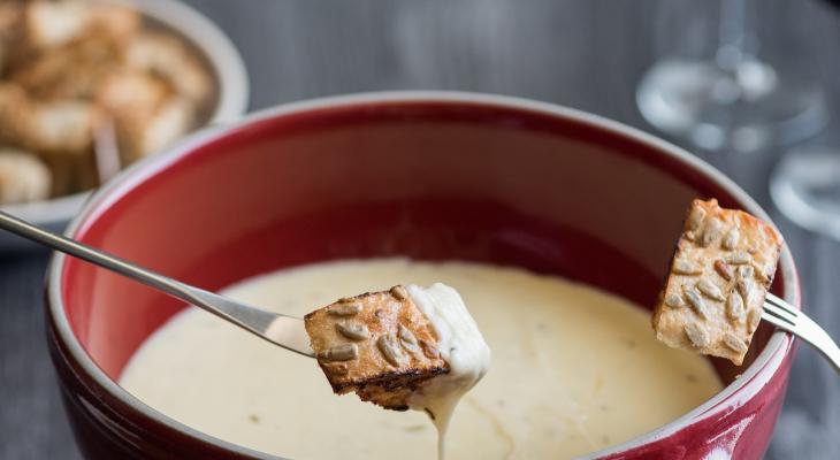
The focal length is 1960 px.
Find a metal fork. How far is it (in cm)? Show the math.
Position in the image: (800, 327)
Endpoints: (764, 300), (839, 357)
Apparent span = √((839 - 764)² + (357 - 300)²) = 94 px
Actual span ≈ 2.1 cm
Depth = focal length × actual span / apparent span = 1960 × 2.1 / 94 = 43.8 cm
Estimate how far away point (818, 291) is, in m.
0.670
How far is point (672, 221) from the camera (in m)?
0.515
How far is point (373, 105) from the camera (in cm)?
54.0
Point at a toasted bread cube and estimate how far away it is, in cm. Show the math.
Position in the image: (717, 282)
Endpoints: (697, 351), (738, 211)
Apparent span = √((738 - 697)² + (351 - 211)²) = 146 px
Actual span ≈ 3.3 cm
Depth = focal length × actual span / apparent span = 1960 × 3.3 / 146 = 44.3 cm
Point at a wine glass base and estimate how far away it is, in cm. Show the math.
Position in the image: (731, 104)
Endpoints: (636, 94), (827, 117)
Apparent span = √((827 - 636)² + (117 - 94)²) = 192 px
Actual span ≈ 8.0 cm
Depth = focal length × actual span / apparent span = 1960 × 8.0 / 192 = 81.7 cm
